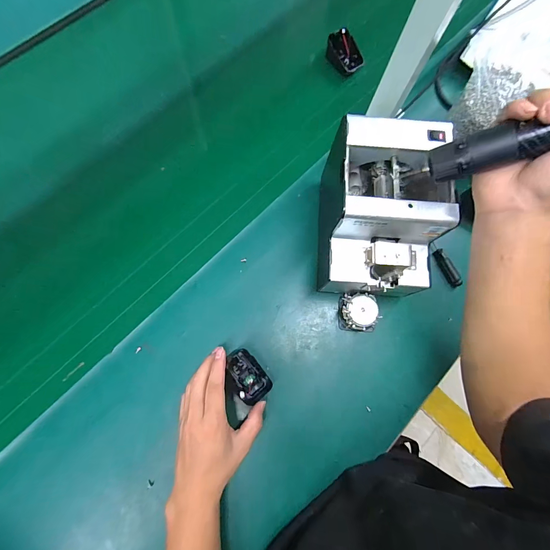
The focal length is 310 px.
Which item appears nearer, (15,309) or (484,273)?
(484,273)

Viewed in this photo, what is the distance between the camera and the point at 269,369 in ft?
1.358

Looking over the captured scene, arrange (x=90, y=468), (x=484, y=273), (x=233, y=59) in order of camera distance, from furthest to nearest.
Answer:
1. (x=233, y=59)
2. (x=90, y=468)
3. (x=484, y=273)

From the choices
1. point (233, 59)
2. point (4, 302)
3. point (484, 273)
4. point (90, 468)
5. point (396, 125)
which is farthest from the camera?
point (233, 59)

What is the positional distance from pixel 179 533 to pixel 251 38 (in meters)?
0.742

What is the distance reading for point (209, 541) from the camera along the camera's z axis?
324 mm

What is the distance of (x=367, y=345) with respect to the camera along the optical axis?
0.428m

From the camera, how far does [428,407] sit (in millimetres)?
1185

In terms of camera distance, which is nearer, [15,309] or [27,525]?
[27,525]

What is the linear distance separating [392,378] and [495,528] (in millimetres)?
221

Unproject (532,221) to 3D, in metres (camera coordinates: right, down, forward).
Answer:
(0.216, -0.045, 0.258)

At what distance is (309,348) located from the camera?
1.392 feet

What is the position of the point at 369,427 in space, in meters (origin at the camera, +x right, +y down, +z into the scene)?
(0.123, 0.198, 0.401)

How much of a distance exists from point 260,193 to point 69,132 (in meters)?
0.356

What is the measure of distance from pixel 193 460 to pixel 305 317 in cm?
21.7

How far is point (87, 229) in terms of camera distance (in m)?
0.492

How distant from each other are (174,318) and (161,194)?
0.671 ft

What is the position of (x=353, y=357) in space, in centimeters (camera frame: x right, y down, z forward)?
(10.8, 11.3, 42.3)

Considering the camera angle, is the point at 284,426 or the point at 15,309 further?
the point at 15,309

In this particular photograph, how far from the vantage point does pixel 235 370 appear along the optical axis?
0.399 meters

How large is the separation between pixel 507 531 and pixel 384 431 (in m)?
0.213

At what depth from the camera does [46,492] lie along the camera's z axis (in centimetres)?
37.2

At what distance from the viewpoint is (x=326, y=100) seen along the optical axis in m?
0.536
